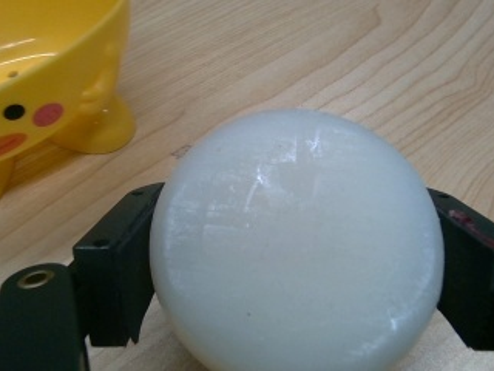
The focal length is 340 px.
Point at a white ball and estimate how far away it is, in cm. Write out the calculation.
Location: (298, 237)
Edges: (152, 240), (440, 240)
Apparent size = 440 - 152 = 288 px
True size ~ 6.0 cm
Distance = focal length * true size / apparent size = 340 * 6.0 / 288 = 7.1 cm
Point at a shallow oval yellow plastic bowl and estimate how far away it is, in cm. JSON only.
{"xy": [23, 56], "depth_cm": 13.8}
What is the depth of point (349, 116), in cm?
15.9
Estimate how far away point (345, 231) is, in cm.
6.7
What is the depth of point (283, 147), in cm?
7.4
